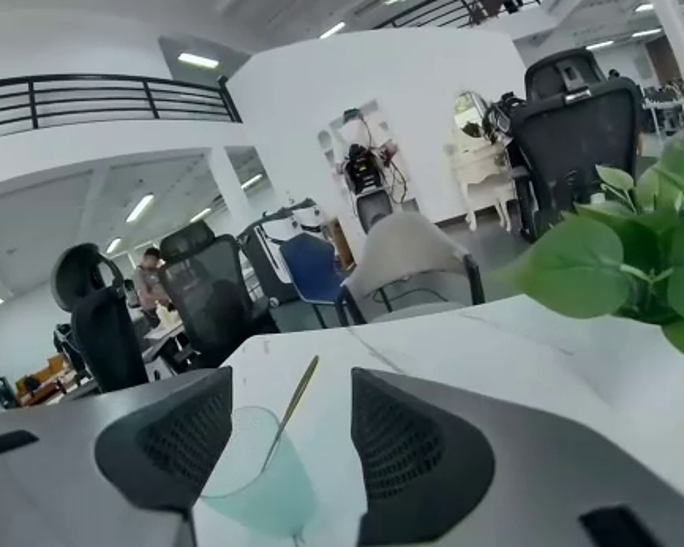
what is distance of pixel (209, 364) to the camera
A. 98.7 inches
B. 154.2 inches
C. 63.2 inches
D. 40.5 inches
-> D.
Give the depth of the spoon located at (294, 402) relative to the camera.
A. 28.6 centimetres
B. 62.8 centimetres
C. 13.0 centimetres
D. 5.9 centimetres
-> A.
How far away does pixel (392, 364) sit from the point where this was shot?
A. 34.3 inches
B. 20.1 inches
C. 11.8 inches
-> C.
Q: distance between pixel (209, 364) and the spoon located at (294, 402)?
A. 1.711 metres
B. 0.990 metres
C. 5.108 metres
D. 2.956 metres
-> B.
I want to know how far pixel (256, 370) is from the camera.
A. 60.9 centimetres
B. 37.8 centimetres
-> B.
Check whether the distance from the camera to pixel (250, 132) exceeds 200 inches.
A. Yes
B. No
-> B.
